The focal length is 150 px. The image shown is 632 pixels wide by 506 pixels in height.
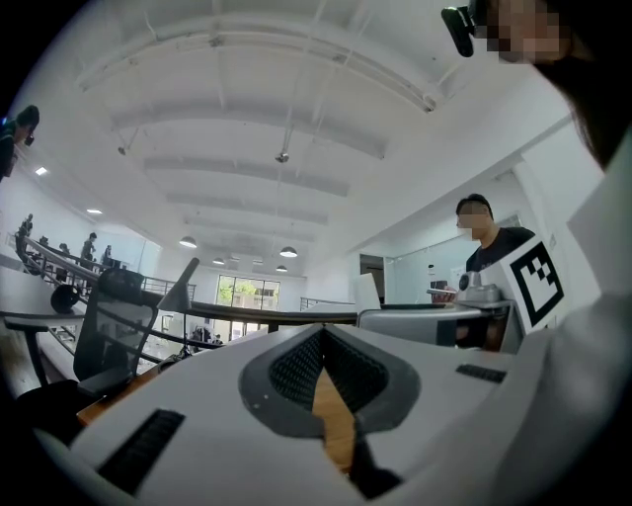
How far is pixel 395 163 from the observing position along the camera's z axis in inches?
79.69

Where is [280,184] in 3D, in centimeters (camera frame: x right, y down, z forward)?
(-86.3, -160.9, 325.5)

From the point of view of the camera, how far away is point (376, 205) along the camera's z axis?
2.455 meters

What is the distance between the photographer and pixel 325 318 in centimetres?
80.7

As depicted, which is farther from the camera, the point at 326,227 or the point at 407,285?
the point at 326,227

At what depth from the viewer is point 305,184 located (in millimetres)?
3284

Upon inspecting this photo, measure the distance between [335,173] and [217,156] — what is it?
253.9 centimetres

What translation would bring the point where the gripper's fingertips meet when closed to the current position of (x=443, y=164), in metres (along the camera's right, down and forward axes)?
(1.395, -1.040, 1.109)

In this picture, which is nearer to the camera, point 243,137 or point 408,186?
point 408,186

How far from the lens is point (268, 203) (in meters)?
3.861

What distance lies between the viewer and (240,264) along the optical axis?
5523 mm

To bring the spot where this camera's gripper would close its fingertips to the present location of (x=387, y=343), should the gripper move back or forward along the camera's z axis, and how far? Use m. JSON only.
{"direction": "back", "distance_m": 0.038}

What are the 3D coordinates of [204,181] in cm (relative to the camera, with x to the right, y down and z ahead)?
(-276.6, -175.8, 293.5)

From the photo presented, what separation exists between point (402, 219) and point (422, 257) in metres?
2.069

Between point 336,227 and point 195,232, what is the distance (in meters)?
4.967

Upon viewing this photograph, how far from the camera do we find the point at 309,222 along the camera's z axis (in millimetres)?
4547

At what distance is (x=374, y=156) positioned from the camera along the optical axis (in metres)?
2.230

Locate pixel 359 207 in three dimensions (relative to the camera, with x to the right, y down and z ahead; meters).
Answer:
(0.883, -0.966, 2.993)

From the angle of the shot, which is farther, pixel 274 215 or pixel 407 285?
pixel 274 215

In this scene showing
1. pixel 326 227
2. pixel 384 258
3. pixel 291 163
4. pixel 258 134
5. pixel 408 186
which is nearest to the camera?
pixel 408 186

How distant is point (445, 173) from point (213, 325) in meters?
7.508

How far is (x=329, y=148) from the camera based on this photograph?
2.424 m

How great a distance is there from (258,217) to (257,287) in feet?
8.694

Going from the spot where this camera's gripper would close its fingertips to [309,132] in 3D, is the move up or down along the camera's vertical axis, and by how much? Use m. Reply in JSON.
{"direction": "up", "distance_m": 1.892}

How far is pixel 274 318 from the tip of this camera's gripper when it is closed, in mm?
725

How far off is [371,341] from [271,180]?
143.60 inches

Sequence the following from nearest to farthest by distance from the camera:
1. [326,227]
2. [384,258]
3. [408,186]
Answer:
1. [408,186]
2. [384,258]
3. [326,227]
